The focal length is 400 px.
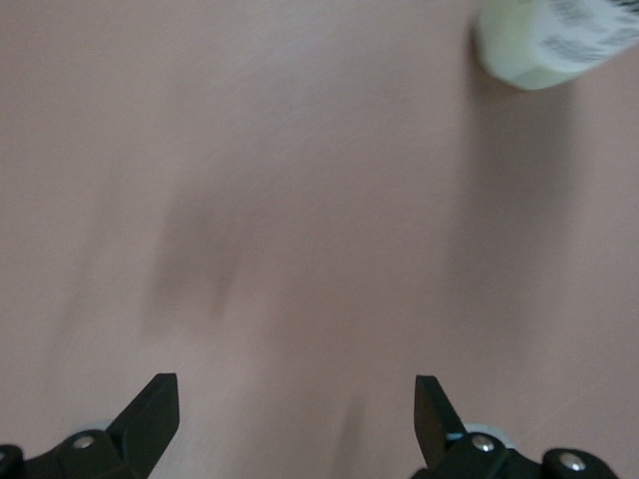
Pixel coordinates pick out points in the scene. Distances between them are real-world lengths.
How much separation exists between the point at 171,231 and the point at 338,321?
0.100 metres

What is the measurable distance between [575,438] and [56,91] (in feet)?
1.150

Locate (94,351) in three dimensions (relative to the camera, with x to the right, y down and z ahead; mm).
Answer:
(-111, 56, 196)

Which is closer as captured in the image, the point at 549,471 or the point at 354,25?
the point at 549,471

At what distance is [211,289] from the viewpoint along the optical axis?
0.682 ft

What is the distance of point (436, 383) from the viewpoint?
0.462 feet

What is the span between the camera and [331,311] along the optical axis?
0.718ft

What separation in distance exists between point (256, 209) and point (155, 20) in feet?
0.367

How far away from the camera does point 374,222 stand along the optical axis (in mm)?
226

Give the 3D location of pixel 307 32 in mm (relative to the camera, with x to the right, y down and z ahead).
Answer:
(-7, -115, 224)

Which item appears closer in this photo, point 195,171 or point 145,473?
point 145,473

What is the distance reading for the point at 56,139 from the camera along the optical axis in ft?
0.650

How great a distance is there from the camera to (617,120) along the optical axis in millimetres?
259

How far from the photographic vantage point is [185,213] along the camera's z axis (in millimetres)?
208

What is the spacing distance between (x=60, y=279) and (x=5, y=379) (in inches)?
2.06

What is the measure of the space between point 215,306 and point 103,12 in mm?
160

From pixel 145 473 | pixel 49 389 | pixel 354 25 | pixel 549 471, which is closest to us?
pixel 549 471

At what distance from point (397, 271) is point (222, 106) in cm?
13.1

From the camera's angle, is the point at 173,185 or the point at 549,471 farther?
the point at 173,185

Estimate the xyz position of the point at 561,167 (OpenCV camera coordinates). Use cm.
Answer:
(15.2, -4.5, 25.0)

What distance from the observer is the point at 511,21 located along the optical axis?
210 mm

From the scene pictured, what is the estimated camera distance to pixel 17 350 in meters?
0.190

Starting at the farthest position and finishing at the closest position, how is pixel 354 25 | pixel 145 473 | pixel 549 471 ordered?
pixel 354 25 > pixel 145 473 > pixel 549 471
